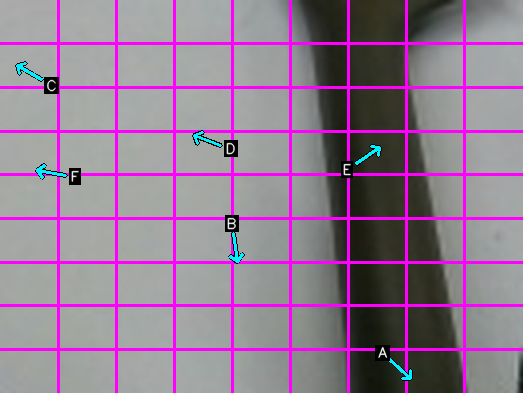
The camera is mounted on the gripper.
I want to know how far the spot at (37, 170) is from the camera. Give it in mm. Estimated at 199 millimeters.
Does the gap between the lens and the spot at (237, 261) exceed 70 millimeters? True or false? true
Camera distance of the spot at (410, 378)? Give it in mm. Approximately 135 millimeters.
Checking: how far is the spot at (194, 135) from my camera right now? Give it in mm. Looks like 194 millimeters.
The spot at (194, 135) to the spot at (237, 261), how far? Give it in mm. ~35 millimeters
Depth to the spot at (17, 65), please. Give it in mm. Roughly 219 millimeters.
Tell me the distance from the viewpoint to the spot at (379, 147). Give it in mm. 169 millimeters from the camera.
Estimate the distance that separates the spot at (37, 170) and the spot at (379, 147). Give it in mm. Around 81 millimeters, point to point.
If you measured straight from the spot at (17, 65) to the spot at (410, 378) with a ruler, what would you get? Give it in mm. Roughly 135 millimeters in a straight line.
